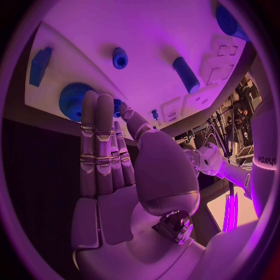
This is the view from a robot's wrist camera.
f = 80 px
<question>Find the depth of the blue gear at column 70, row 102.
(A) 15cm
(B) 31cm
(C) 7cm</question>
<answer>(C) 7cm</answer>
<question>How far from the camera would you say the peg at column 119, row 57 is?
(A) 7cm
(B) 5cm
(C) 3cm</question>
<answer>(B) 5cm</answer>
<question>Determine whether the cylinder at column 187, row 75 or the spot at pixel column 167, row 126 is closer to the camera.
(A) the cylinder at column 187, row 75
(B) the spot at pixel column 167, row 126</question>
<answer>(A) the cylinder at column 187, row 75</answer>
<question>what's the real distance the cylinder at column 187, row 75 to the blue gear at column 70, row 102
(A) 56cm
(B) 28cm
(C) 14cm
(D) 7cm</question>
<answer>(C) 14cm</answer>
